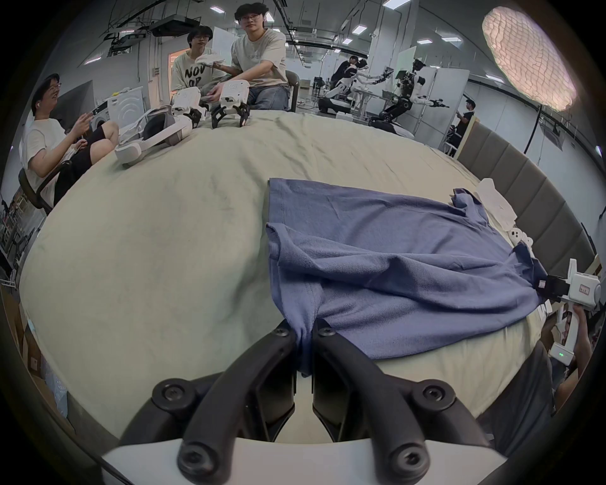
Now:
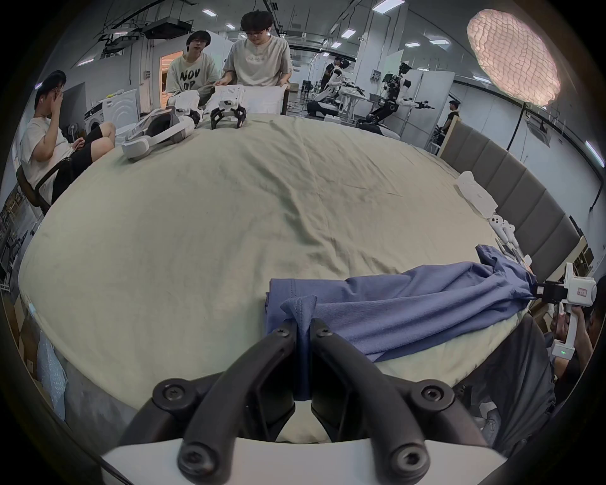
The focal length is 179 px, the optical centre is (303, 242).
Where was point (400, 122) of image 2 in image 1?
[414, 120]
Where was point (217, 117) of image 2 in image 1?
[218, 116]
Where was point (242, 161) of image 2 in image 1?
[238, 168]
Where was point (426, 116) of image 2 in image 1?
[441, 114]
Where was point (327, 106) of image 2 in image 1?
[339, 103]
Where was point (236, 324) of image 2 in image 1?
hidden
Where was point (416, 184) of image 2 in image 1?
[437, 194]
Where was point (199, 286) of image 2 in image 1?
[175, 338]
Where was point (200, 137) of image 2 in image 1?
[198, 138]
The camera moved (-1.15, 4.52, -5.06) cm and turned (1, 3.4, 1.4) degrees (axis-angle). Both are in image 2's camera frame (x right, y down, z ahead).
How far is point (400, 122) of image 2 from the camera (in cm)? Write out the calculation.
Match in image 1: (414, 120)
Lens distortion: too large to triangulate
Depth ~ 276.7 cm
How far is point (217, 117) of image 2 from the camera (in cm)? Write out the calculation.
Match in image 1: (218, 116)
Lens distortion: too large to triangulate
Depth ~ 56.1 cm
